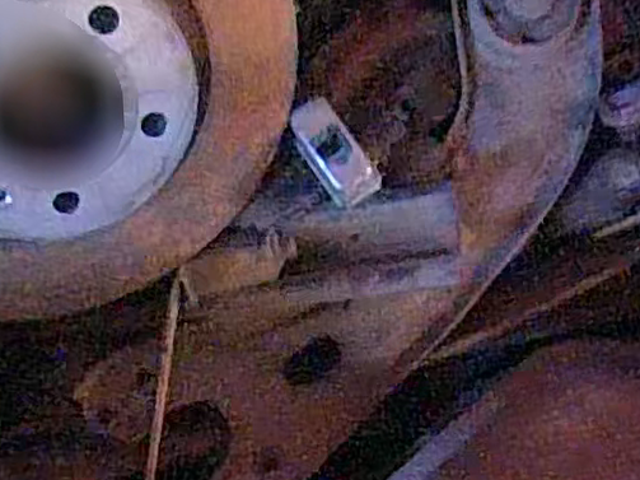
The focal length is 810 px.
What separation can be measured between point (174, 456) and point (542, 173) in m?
0.329

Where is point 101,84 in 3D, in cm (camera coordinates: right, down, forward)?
(-11.5, -8.2, 43.1)

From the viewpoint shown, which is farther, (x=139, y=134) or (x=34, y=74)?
(x=139, y=134)

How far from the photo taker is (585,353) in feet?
1.903

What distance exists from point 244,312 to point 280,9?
20.8 cm

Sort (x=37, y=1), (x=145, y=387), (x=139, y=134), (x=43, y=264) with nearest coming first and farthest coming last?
1. (x=37, y=1)
2. (x=139, y=134)
3. (x=43, y=264)
4. (x=145, y=387)

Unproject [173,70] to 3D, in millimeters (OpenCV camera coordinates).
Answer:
(-80, -92, 445)

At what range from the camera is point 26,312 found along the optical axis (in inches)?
21.08

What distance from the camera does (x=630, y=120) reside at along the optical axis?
22.15 inches

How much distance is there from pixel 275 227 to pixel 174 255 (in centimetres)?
7.0

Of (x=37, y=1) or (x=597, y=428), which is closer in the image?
(x=37, y=1)

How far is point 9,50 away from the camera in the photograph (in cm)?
40.3

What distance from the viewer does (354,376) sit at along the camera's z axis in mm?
579

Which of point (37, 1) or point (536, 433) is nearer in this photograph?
point (37, 1)

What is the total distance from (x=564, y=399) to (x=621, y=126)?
0.196m

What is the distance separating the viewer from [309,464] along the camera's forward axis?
575 millimetres

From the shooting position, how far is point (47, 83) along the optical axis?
1.377 feet

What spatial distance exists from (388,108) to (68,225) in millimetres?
231

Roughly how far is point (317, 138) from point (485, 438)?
0.781ft

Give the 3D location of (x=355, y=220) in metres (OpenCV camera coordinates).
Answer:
(0.024, -0.013, 0.547)

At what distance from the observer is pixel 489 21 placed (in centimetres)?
58.9

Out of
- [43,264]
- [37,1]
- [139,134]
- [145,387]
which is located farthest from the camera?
[145,387]

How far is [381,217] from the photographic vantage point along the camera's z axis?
0.548 m
